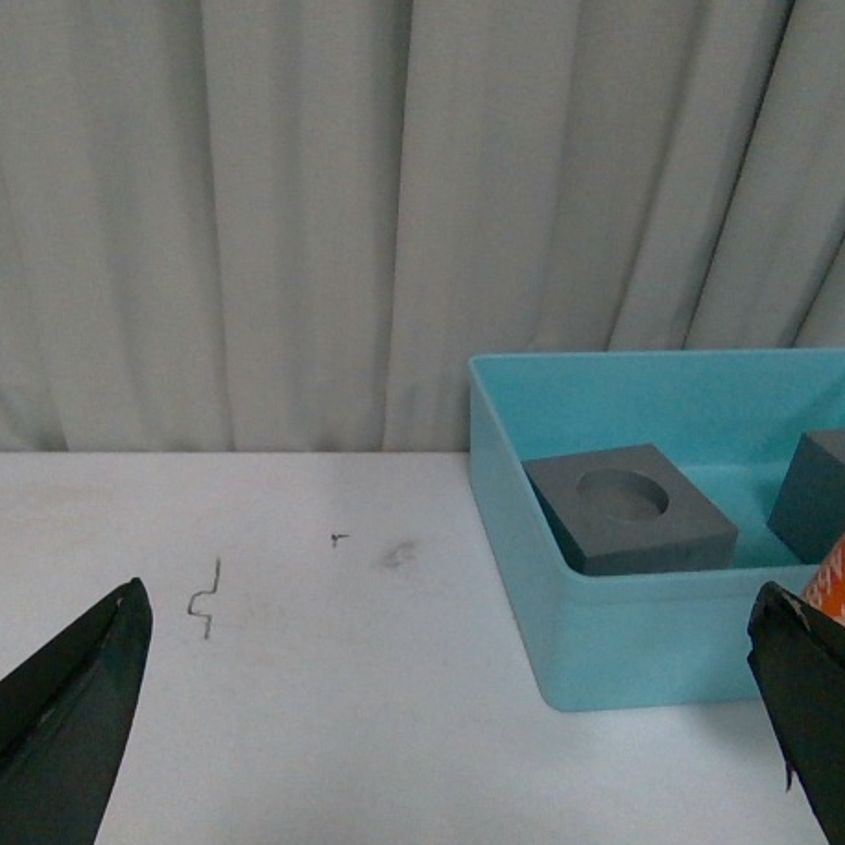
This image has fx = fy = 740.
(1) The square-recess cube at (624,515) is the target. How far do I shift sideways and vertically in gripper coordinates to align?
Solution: Move the gripper 0.137 metres right and 0.179 metres down.
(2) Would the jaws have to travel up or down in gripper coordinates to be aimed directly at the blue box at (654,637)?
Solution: In the gripper's own frame, the vertical direction toward the blue box at (654,637) is down.
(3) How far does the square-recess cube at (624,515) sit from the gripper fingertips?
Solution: Around 0.346 metres to the square-recess cube at (624,515).
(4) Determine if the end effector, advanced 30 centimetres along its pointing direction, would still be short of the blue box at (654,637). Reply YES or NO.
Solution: NO
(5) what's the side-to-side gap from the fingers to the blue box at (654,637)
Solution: Should be 0.130 metres right.
